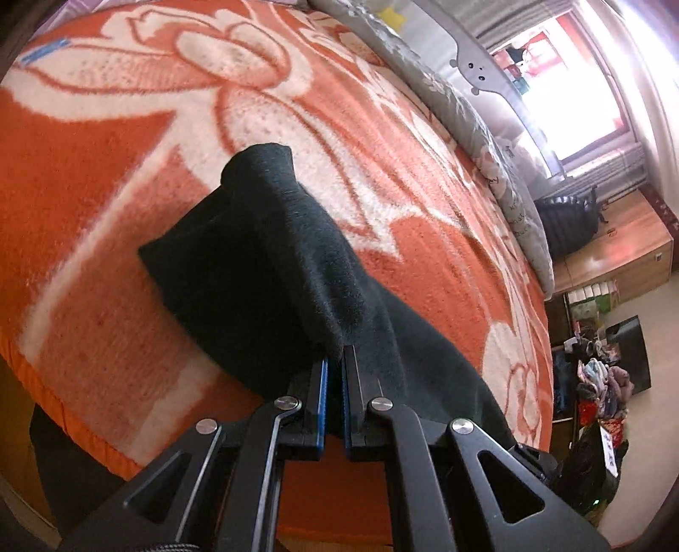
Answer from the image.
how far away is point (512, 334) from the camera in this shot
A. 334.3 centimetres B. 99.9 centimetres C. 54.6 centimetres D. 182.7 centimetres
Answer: C
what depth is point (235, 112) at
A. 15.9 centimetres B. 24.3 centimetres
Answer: B
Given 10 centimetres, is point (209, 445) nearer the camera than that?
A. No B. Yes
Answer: B
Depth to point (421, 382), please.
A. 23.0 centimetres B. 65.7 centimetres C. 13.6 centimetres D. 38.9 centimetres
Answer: A
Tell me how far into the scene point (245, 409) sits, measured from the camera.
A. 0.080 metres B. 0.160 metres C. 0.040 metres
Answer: B
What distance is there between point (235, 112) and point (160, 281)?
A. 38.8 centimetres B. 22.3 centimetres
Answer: B
